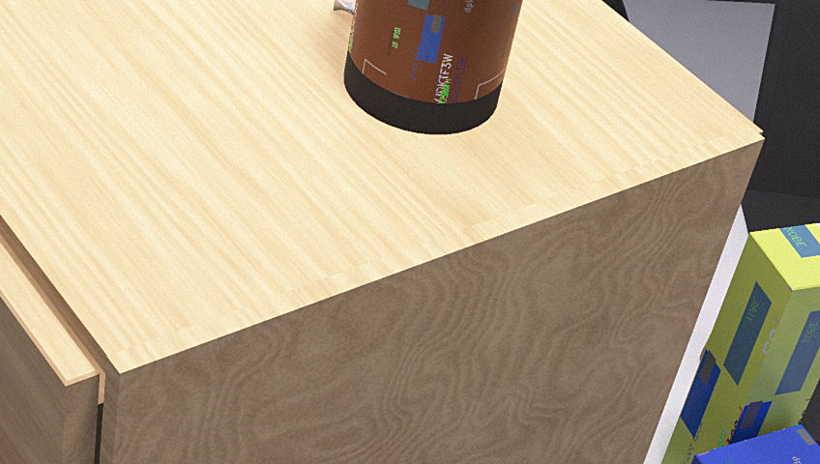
measured depth of pixel [247, 48] = 66.8 centimeters
measured depth of pixel [752, 92] = 271.8 centimeters
Euclidean distance pixel [805, 85] to pixel [752, 92] = 157.2 centimeters
pixel [278, 301] range from camera = 56.1 centimeters
pixel [805, 85] depth estimate = 117.5 centimeters
pixel [767, 388] range from camera = 88.6 centimeters
